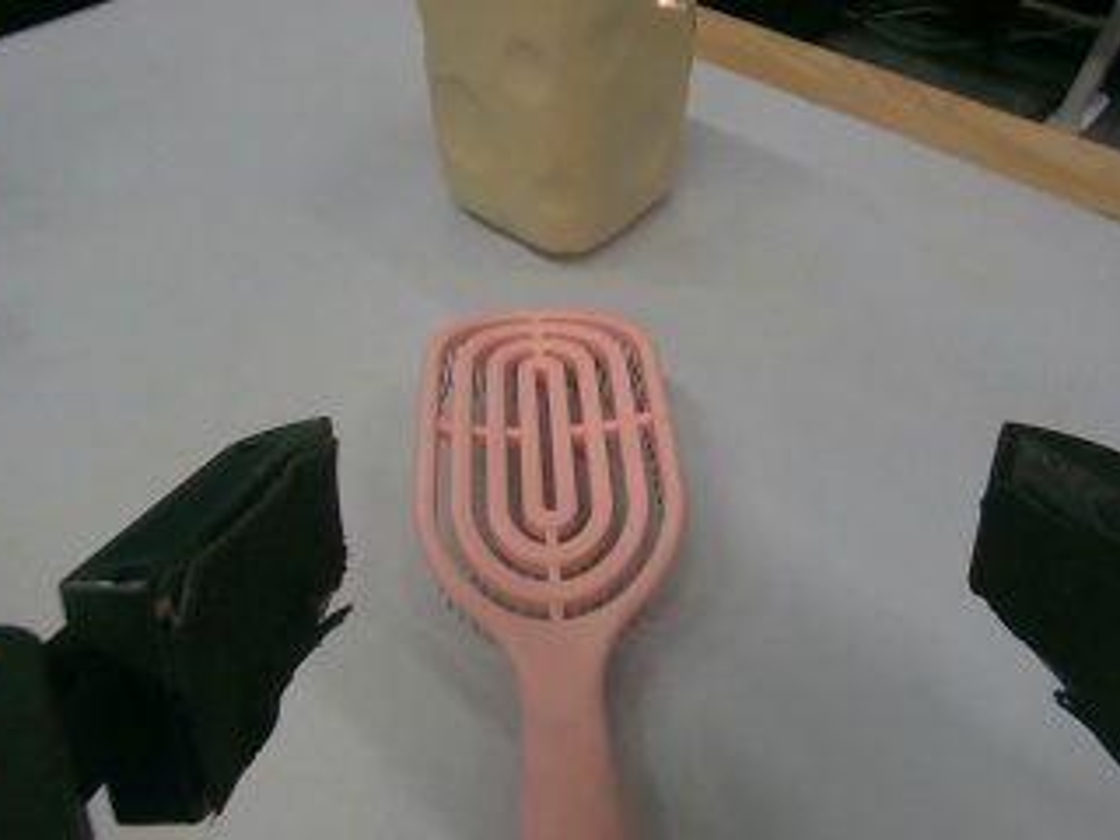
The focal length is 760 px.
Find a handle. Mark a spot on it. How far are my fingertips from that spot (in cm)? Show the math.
Where the fingertips would meet: pixel (640, 463), depth: about 11.2 cm
Handle: pixel (568, 789), depth: about 16.6 cm
Forward = object depth - fingertip depth = 16.6 - 11.2 = 5.4 cm
Right of the fingertips: about -1.1 cm
Down from the fingertips: about 7.5 cm
Distance = sqrt(forward^2 + right^2 + down^2) = sqrt(5.4^2 + (-1.1)^2 + 7.5^2) = 9.3 cm
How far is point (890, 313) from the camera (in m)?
0.293
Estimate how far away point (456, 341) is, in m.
0.243
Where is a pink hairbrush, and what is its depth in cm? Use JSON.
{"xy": [547, 460], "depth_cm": 21.9}
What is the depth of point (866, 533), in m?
0.233
